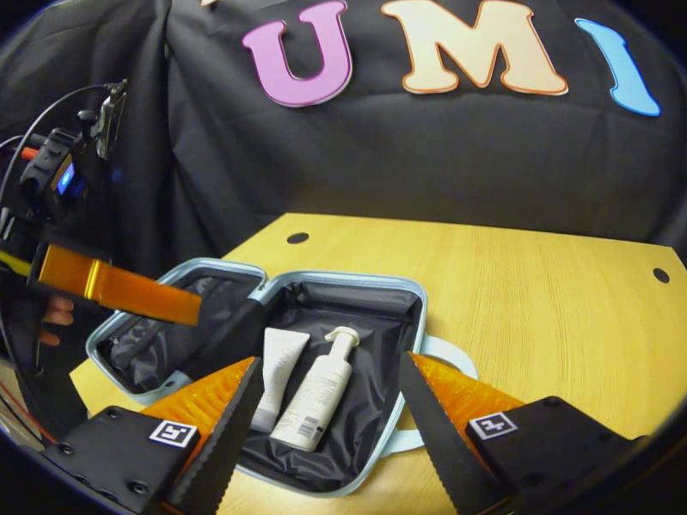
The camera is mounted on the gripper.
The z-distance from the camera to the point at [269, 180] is 76.3 centimetres.
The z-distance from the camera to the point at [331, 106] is 56.1 centimetres.
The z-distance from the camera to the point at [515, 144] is 44.4 centimetres.
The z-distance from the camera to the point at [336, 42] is 45.1 centimetres.
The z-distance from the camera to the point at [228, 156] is 76.8 centimetres.
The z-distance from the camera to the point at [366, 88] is 50.5 centimetres.
